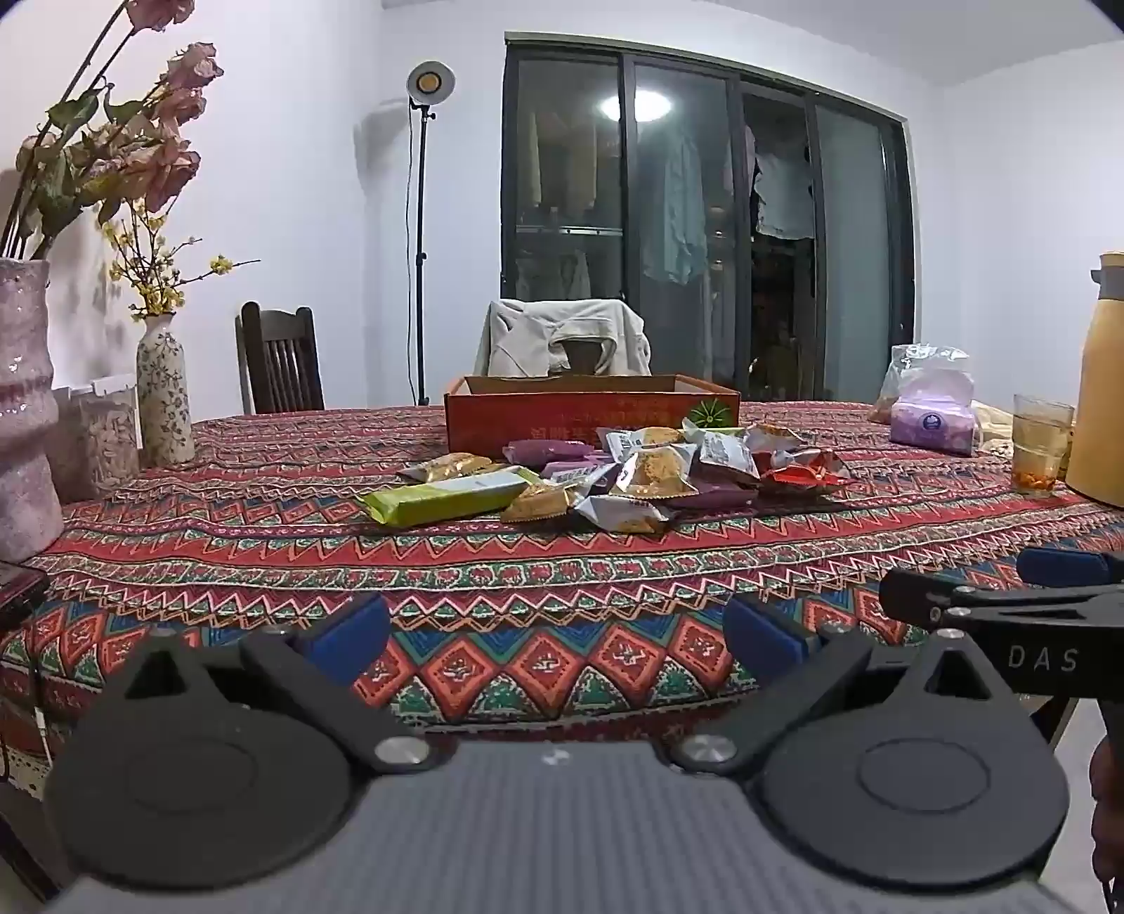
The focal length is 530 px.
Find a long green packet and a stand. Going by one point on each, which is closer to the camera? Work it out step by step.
Long green packet: pixel (407, 505), depth ≈ 35.2 cm
Stand: pixel (419, 258), depth ≈ 180.0 cm
Depths: 35.2 < 180.0
Closer to the camera: long green packet
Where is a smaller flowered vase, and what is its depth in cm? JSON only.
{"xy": [161, 375], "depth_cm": 49.4}
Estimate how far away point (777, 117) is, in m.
2.260
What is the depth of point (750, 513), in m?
0.386
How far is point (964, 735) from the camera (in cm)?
4.9
